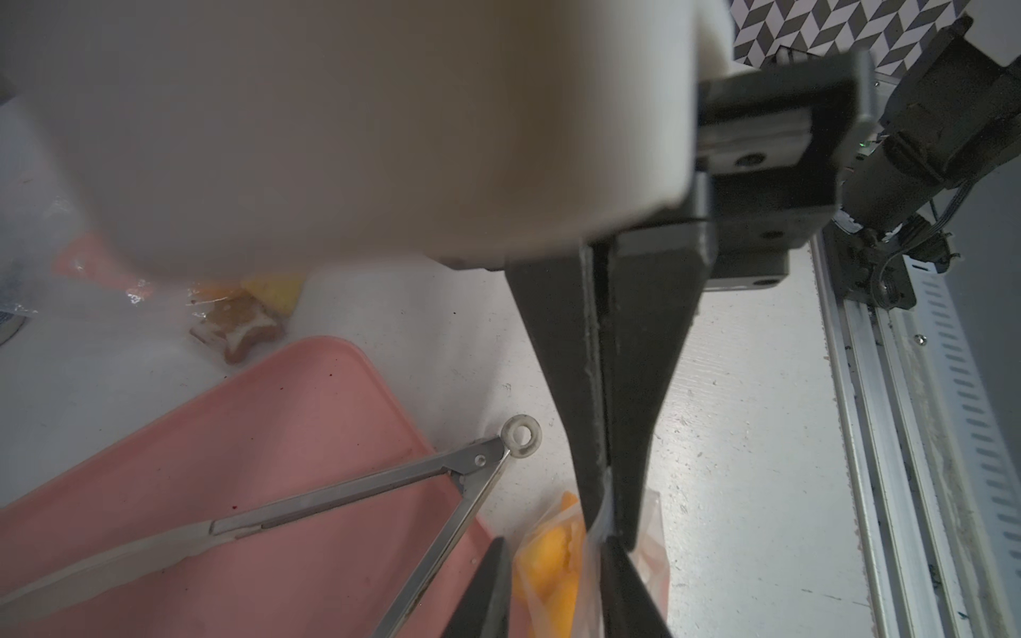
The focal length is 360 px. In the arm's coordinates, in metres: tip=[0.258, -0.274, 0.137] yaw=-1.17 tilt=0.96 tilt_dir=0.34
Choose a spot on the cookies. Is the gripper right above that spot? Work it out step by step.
Cookies: at (553, 553)
Going straight down, the gripper lands at: (515, 540)
Error right in the picture ≈ 0.017 m
Error up in the picture ≈ -0.005 m
Picture right, in the arm's axes = (cos(yaw), sin(yaw)) = (cos(-1.17), sin(-1.17)) = (0.390, -0.921)
Picture up, in the arm's axes = (-sin(yaw), cos(yaw)) = (0.921, 0.390)
Move = error right × picture right + error up × picture up = 0.017 × (0.390, -0.921) + (-0.005) × (0.921, 0.390) = (0.002, -0.018) m
Target = tip + move = (0.258, -0.274) + (0.002, -0.018) = (0.260, -0.292) m
Distance to move = √(0.002² + (-0.018)²) = 0.018 m
Lined up (within 0.02 m)? 0.018 < 0.02, so yes
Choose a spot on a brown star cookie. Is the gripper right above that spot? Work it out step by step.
Brown star cookie: at (243, 326)
Going straight down, the gripper lands at: (515, 540)
Error right in the picture ≈ -0.174 m
Error up in the picture ≈ 0.110 m
Picture right, in the arm's axes = (cos(yaw), sin(yaw)) = (cos(-1.17), sin(-1.17)) = (0.390, -0.921)
Picture up, in the arm's axes = (-sin(yaw), cos(yaw)) = (0.921, 0.390)
Move = error right × picture right + error up × picture up = -0.174 × (0.390, -0.921) + 0.110 × (0.921, 0.390) = (0.033, 0.203) m
Target = tip + move = (0.258, -0.274) + (0.033, 0.203) = (0.291, -0.071) m
Distance to move = √(0.033² + 0.203²) = 0.206 m
Lined up (within 0.02 m)? 0.206 ≥ 0.02, so no
